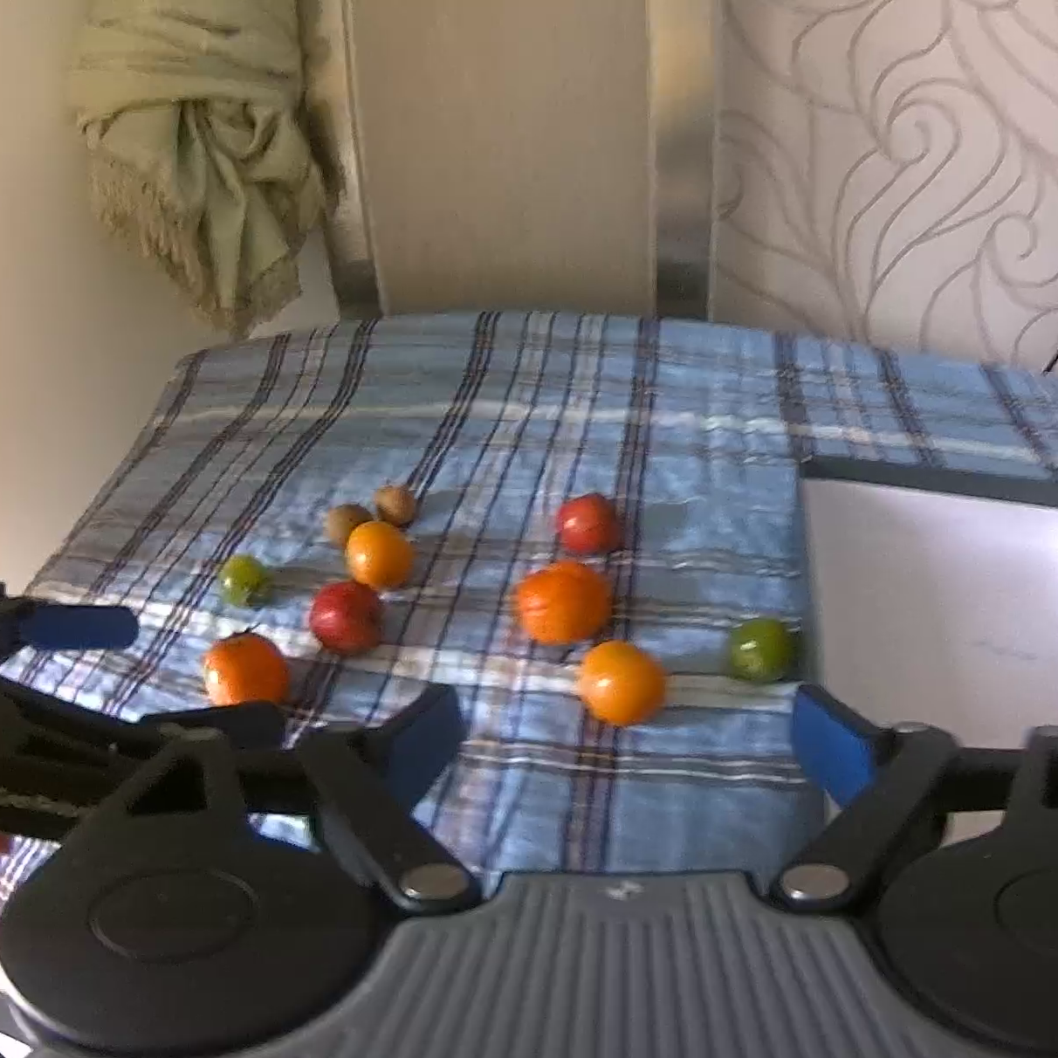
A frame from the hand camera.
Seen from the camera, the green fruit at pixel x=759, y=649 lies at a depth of 25.0 centimetres.
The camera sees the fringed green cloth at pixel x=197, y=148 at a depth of 40.2 centimetres.
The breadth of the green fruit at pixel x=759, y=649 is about 2.7 centimetres.
